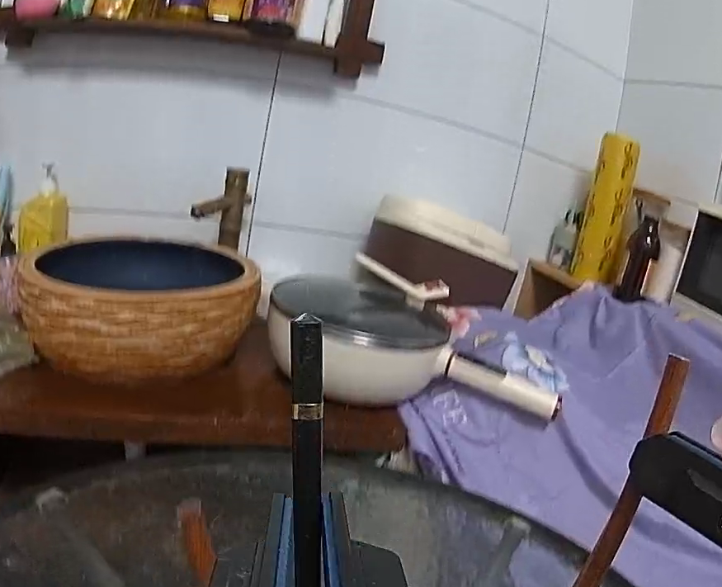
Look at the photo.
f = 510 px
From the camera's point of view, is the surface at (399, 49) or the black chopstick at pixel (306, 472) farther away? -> the surface at (399, 49)
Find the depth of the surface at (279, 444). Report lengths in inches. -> 25.1 in
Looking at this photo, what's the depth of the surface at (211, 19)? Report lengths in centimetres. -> 80.7 cm
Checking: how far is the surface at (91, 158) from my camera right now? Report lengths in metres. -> 0.878 m
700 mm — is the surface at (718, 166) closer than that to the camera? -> no
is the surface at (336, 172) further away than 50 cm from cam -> yes
